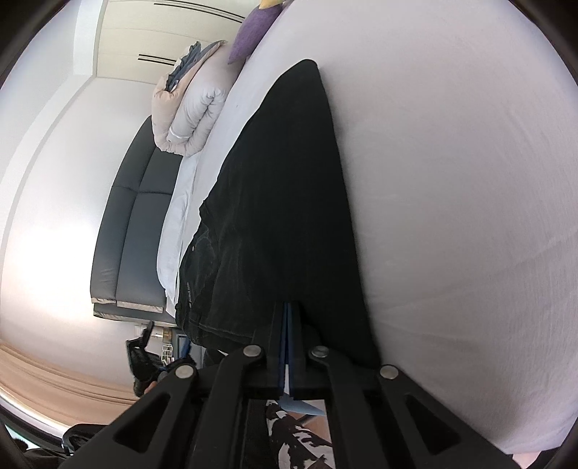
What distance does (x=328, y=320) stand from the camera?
100mm

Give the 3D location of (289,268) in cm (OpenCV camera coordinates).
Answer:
(0.0, 1.0, 12.6)

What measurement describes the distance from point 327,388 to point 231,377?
33 mm

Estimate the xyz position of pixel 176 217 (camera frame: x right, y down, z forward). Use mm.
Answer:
(-684, -200, 1206)

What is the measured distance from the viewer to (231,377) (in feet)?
0.209

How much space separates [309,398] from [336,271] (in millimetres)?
59

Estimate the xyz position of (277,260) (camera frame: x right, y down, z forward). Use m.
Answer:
(-0.008, 0.006, 0.138)

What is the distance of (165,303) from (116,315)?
1.396ft

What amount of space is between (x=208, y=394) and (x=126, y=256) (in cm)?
172.0

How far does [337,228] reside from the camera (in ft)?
0.356

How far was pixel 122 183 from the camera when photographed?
1.355 metres

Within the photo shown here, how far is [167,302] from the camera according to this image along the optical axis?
1.361 m

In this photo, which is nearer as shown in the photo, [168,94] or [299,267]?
[299,267]

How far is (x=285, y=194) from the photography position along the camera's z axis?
139 mm

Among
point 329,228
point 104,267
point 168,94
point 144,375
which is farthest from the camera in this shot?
point 104,267

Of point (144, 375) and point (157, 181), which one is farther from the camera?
point (157, 181)

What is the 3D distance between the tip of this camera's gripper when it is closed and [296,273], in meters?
0.025

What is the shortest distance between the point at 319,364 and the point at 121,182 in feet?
6.472

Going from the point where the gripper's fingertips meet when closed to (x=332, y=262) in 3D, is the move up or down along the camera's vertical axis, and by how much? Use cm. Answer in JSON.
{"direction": "up", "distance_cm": 3.1}

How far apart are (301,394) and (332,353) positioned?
0.069 feet

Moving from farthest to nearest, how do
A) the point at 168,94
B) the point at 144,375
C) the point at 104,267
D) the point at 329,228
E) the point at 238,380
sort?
1. the point at 104,267
2. the point at 168,94
3. the point at 144,375
4. the point at 329,228
5. the point at 238,380

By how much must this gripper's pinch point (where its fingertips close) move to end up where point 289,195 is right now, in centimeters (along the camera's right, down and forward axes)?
(-0.2, -7.1, 0.6)

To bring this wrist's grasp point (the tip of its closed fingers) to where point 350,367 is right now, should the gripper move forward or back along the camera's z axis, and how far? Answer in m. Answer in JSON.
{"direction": "back", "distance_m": 0.059}

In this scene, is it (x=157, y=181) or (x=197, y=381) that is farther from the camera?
(x=157, y=181)

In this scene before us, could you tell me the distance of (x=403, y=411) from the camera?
48 millimetres

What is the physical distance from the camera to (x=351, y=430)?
0.142 feet

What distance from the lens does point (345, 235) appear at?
0.105 metres
